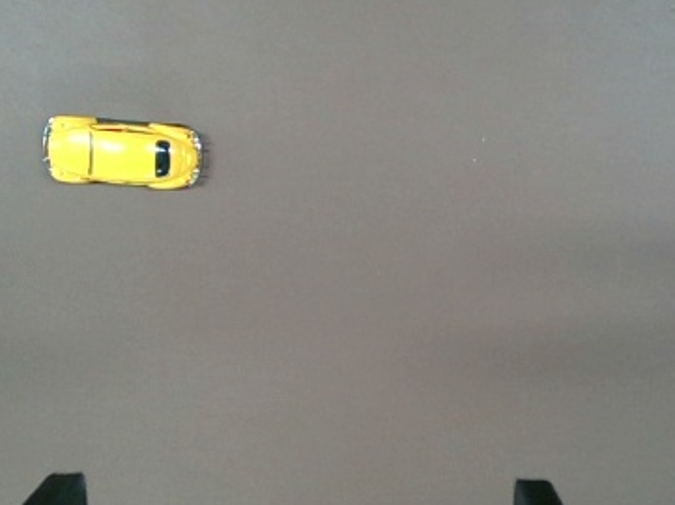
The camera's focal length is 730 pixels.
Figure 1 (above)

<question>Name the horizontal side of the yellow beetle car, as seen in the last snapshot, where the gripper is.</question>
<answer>Right.</answer>
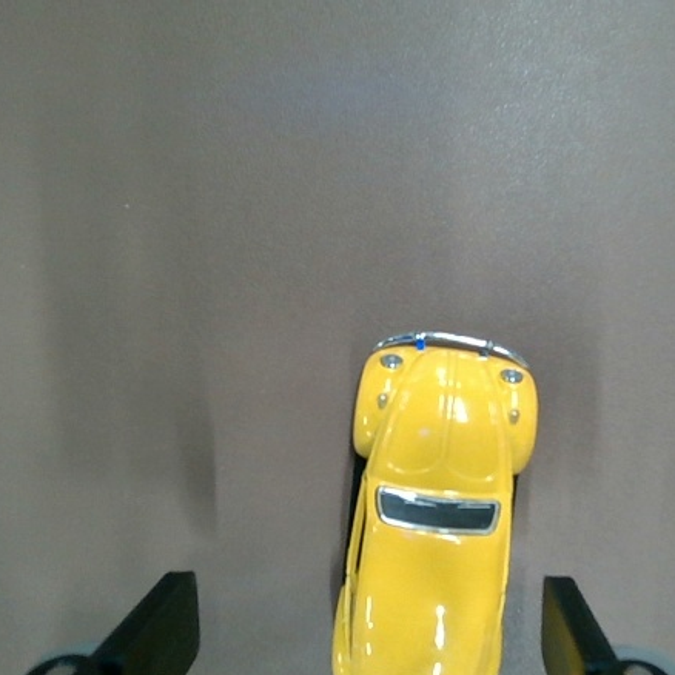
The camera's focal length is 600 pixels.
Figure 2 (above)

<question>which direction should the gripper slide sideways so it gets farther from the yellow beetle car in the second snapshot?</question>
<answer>Left.</answer>
